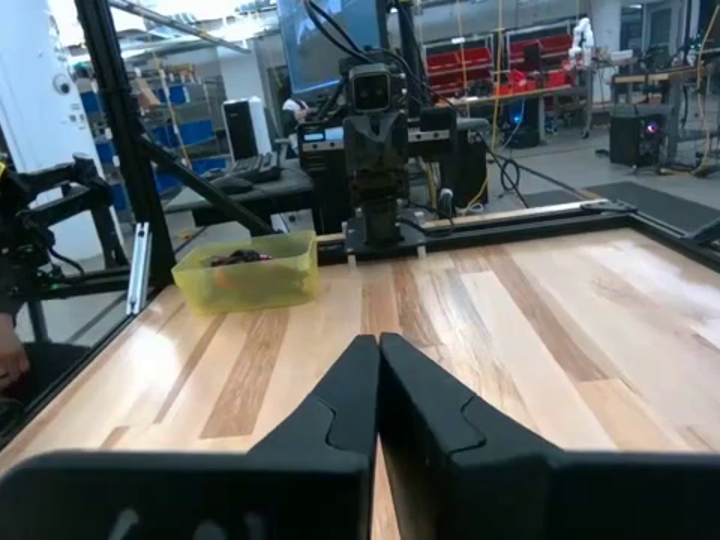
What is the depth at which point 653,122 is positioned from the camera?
4.493m

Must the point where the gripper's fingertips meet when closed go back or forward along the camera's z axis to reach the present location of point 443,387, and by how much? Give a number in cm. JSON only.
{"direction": "back", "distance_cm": 3.2}

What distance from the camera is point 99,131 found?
13.811 feet

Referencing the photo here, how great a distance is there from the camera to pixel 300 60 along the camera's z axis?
1409 mm

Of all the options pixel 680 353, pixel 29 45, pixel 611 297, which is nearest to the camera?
pixel 680 353

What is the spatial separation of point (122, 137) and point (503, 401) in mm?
627

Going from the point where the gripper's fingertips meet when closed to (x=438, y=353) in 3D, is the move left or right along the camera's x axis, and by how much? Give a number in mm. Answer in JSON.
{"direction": "right", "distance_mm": 72}

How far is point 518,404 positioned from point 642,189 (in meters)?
4.125

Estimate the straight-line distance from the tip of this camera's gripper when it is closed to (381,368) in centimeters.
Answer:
2.1

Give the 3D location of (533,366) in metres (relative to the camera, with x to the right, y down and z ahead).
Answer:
(0.151, 0.085, 0.432)

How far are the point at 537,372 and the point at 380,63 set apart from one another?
39.3 cm

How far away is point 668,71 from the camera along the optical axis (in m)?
4.410

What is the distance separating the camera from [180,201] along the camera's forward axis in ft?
3.532

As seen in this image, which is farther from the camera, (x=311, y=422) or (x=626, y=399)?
(x=626, y=399)

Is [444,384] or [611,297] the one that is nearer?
[444,384]

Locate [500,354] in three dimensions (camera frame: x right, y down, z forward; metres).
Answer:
(0.129, 0.079, 0.457)

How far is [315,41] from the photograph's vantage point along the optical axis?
130.7cm

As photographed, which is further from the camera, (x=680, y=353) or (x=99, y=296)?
(x=99, y=296)

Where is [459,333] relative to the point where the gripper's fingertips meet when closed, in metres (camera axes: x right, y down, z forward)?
(0.098, 0.046, 0.393)

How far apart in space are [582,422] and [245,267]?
0.410 m

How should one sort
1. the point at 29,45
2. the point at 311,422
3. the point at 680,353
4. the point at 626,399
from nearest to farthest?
the point at 311,422, the point at 626,399, the point at 680,353, the point at 29,45

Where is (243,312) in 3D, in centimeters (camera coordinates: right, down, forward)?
(-15.4, 5.6, 62.9)

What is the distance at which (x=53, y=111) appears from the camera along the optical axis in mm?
3651

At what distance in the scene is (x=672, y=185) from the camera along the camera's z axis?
12.631 feet

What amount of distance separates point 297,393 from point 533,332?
23.8cm

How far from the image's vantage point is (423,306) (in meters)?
0.574

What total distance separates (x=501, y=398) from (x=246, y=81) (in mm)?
4993
